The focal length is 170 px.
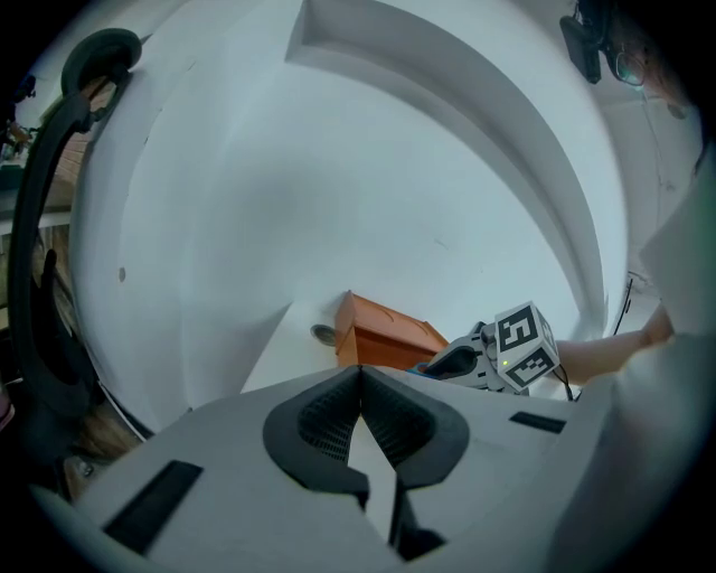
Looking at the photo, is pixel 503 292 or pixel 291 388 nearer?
pixel 291 388

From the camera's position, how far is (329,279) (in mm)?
428

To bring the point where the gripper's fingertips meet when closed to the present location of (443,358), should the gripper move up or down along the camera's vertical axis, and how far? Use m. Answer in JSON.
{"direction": "down", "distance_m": 0.074}

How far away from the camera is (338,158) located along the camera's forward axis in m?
0.349

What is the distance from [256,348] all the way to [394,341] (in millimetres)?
409

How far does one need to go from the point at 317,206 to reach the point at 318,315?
0.909ft

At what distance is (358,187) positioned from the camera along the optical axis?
1.231 ft

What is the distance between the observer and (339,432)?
79 millimetres

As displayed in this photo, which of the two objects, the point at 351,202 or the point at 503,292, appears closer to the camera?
the point at 351,202

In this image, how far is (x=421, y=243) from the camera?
1.433 ft

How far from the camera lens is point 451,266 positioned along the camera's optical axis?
18.54 inches

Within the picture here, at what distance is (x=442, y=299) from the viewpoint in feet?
1.630

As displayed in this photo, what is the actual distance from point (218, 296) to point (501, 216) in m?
0.919

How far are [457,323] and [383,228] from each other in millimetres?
415

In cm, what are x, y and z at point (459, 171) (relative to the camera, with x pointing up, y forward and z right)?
(33.0, 39.4, 28.9)

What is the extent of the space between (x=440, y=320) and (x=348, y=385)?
1.671 ft

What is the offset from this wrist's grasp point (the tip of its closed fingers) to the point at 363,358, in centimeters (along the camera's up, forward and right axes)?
(-9.4, 21.1, -0.1)

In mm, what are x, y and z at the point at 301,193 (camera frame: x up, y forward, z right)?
(219, 360, -137)

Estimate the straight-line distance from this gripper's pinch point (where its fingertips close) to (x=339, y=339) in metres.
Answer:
0.254

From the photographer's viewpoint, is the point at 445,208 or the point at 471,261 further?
the point at 471,261

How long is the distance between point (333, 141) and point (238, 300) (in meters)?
0.479

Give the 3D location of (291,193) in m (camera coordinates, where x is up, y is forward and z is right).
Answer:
(0.219, 0.356, -0.161)

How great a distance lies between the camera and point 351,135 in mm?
336

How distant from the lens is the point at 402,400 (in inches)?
2.72

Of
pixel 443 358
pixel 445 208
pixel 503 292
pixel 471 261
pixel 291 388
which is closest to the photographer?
pixel 291 388

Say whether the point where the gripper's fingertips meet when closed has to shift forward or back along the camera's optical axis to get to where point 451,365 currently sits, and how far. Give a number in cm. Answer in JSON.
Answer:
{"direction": "forward", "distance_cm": 15.3}

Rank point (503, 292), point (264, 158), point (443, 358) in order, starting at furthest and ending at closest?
1. point (503, 292)
2. point (264, 158)
3. point (443, 358)
